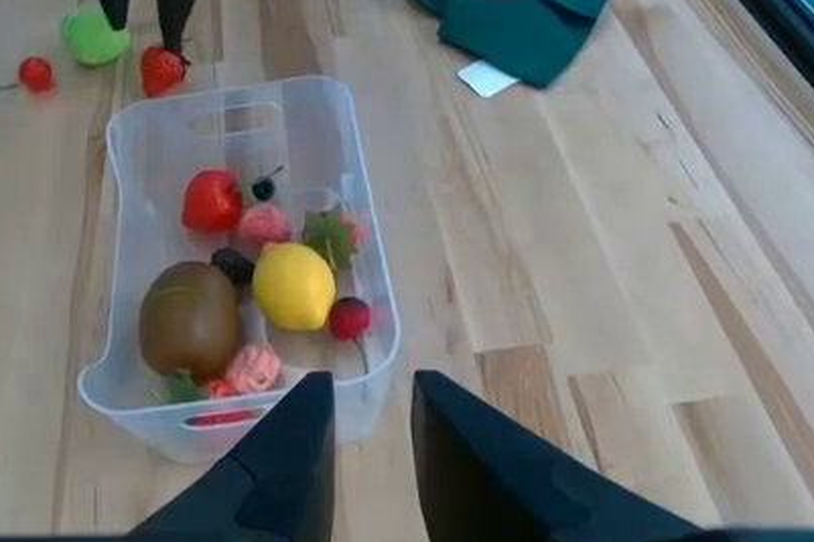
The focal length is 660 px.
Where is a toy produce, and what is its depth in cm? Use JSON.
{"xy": [191, 301], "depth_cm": 33.0}
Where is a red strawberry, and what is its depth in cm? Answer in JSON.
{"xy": [214, 199], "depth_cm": 40.4}
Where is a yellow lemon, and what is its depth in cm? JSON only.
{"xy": [295, 291], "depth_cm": 34.1}
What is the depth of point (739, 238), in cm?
39.3
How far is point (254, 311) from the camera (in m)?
0.387
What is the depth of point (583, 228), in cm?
40.6
